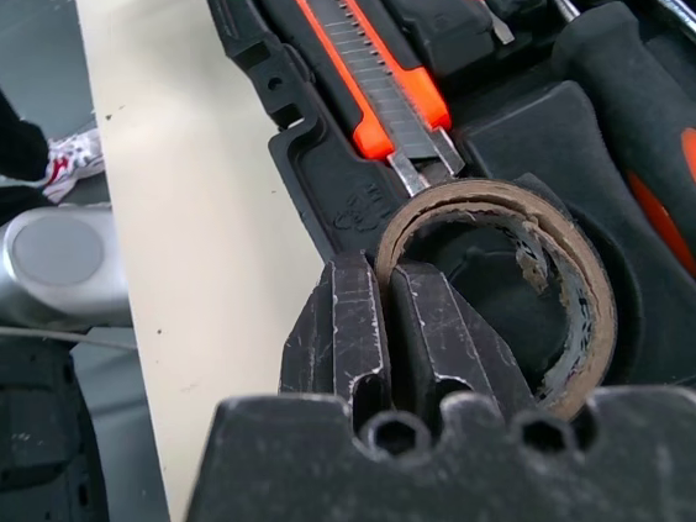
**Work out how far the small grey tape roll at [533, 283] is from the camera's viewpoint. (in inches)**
4.2in

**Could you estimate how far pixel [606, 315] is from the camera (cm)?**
9.0cm

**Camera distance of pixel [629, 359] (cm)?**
10.5cm

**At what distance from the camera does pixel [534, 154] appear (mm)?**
123mm

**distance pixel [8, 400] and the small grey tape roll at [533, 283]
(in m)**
0.429m

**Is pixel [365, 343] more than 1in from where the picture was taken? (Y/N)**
Y

